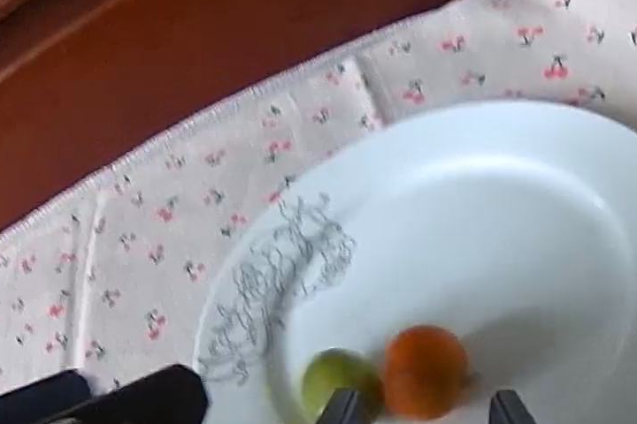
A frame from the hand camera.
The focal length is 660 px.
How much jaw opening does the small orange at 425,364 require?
approximately 2.8 centimeters
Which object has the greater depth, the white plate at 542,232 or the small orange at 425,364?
the white plate
